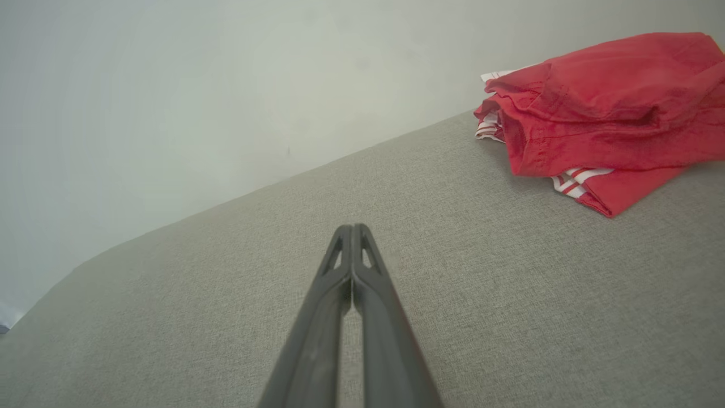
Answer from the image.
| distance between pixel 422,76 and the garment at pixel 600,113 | 39.3 centimetres |
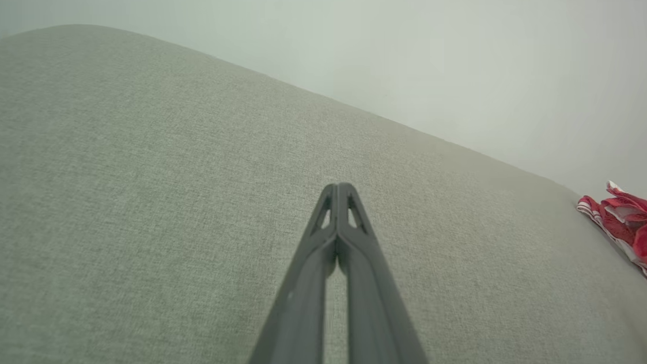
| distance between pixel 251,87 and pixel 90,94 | 16.2 centimetres |
